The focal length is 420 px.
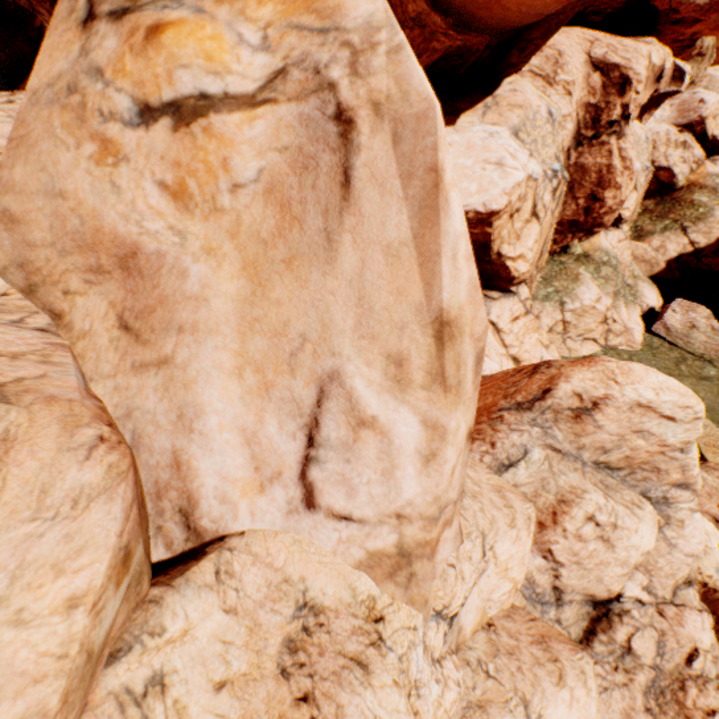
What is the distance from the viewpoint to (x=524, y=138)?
11.5 metres

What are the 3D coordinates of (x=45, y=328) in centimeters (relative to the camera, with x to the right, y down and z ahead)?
(-327, -33, 436)

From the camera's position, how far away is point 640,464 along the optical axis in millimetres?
8469

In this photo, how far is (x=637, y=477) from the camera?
8.55 m

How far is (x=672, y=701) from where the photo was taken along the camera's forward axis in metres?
7.74

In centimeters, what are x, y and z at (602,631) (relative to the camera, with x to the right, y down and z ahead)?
(453, 506, 812)

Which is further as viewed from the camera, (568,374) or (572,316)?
(572,316)

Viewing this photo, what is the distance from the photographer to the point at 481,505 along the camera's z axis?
4264 mm

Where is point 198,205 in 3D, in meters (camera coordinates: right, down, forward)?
(-1.42, -1.36, 3.67)

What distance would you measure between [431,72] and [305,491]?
12.4m

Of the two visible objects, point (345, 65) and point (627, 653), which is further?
point (627, 653)

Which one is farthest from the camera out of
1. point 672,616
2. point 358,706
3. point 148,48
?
point 672,616

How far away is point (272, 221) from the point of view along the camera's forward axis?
348 cm

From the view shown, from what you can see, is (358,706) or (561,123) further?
(561,123)

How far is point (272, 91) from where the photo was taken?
11.9 feet

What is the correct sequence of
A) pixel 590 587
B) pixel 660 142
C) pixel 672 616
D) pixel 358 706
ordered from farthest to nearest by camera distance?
pixel 660 142 → pixel 672 616 → pixel 590 587 → pixel 358 706

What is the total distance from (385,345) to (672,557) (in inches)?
350

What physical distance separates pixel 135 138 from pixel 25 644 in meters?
3.91

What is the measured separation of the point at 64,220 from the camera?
4186 mm

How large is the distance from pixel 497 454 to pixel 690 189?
2745 cm

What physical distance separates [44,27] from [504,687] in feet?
237

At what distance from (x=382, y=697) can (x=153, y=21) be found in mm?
5905

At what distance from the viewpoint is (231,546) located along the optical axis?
3.45 meters
